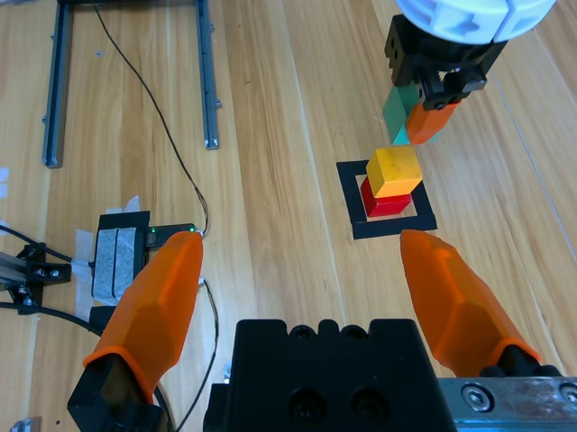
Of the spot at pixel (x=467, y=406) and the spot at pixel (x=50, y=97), the spot at pixel (x=467, y=406) is higher.
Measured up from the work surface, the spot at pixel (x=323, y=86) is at 0 millimeters.
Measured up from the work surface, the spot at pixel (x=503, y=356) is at 289 millimeters.
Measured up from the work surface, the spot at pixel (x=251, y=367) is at 305 millimeters.
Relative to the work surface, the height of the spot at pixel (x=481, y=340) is 282 millimeters.
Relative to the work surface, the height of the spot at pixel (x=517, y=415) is 306 millimeters.
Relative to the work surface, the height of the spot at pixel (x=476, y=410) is 305 millimeters.
